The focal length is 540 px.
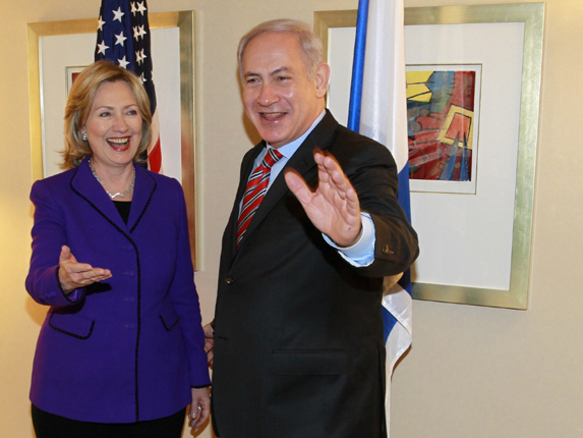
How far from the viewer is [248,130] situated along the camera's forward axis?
98.2 inches

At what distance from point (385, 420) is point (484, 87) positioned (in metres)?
1.29

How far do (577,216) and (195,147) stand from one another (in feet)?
5.38

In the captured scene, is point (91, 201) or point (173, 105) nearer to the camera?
point (91, 201)

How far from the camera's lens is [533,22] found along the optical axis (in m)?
2.01

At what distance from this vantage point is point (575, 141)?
203 cm

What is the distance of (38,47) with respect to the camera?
272cm

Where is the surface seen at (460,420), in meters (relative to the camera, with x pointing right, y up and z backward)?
(0.72, -0.85, -2.29)

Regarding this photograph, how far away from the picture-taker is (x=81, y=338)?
1768 mm

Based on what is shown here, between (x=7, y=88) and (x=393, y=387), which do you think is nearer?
(x=393, y=387)

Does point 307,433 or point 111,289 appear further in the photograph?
point 111,289

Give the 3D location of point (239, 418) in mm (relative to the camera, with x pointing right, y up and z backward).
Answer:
(-154, -591, -1603)

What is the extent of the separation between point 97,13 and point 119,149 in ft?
3.75

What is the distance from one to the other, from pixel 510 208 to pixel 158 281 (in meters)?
1.36

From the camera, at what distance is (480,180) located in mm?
2135

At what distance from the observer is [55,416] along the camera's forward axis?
5.84ft

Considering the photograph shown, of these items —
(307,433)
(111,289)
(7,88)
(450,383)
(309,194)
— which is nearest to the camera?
(309,194)

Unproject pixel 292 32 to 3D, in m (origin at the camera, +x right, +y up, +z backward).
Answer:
(0.00, 0.59, -1.70)

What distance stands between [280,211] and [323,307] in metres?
0.29

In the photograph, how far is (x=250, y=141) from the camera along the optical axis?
2497 mm

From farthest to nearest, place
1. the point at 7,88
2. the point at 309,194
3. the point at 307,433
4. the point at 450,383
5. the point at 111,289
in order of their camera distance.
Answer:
1. the point at 7,88
2. the point at 450,383
3. the point at 111,289
4. the point at 307,433
5. the point at 309,194

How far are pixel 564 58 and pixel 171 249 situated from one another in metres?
1.60

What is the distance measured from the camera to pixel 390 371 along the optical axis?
6.91ft
